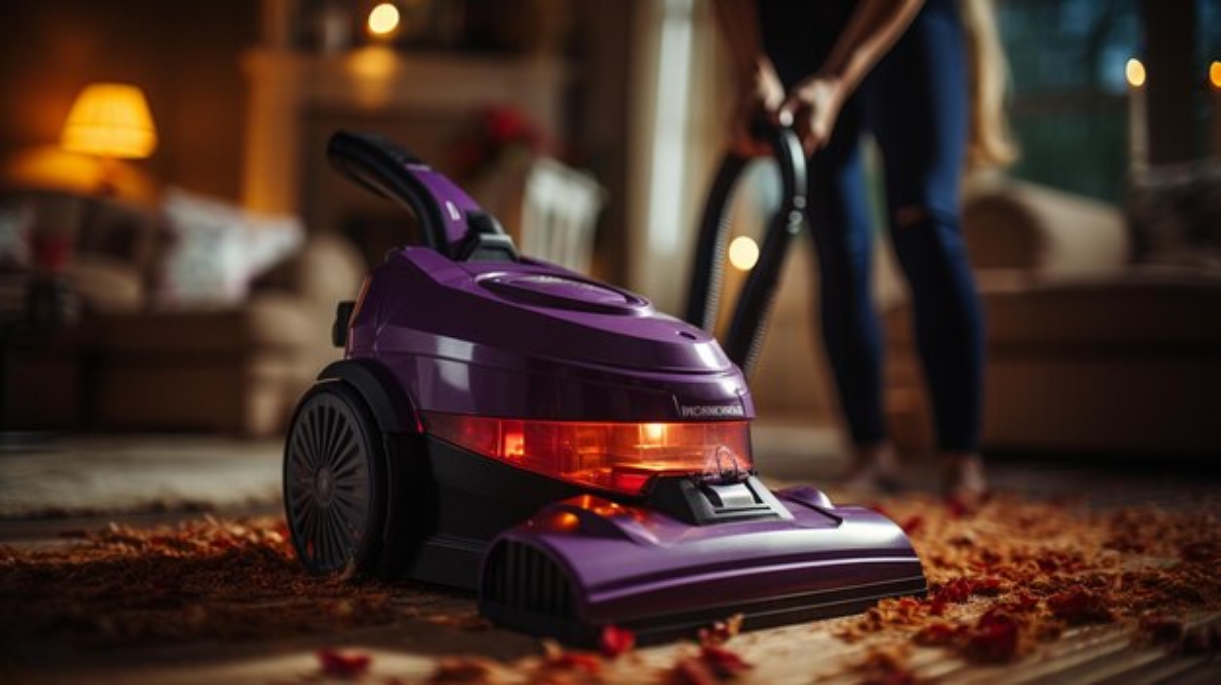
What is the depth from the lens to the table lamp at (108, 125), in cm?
436.7
